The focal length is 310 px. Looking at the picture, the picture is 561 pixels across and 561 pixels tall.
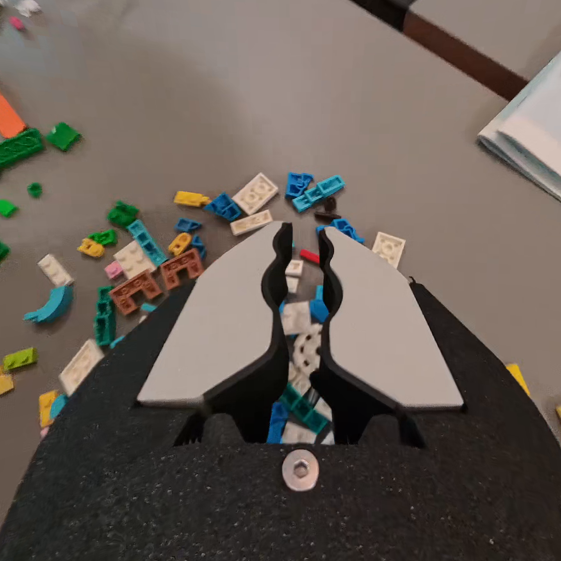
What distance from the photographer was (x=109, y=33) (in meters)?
0.236

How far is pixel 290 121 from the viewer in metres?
0.200

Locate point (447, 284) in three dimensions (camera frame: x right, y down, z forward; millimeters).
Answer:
(94, 1, 168)

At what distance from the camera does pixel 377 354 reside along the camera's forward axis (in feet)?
0.239

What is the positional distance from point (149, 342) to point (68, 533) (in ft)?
0.120

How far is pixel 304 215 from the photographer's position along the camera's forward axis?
0.187 meters

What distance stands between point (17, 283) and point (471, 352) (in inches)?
9.66

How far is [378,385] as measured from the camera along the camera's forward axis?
0.067m

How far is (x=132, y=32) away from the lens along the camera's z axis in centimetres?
23.3

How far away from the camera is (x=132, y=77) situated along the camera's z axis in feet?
0.739

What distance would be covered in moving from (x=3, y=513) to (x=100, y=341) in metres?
0.093

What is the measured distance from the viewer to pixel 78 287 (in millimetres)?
201

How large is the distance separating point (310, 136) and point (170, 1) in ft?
0.548

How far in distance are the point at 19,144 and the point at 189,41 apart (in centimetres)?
13.8

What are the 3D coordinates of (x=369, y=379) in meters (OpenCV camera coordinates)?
(0.020, 0.021, 0.068)

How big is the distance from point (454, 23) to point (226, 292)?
0.824 feet

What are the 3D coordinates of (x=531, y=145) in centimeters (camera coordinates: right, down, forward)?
(14.4, -7.7, 16.1)

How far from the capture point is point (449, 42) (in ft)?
0.646
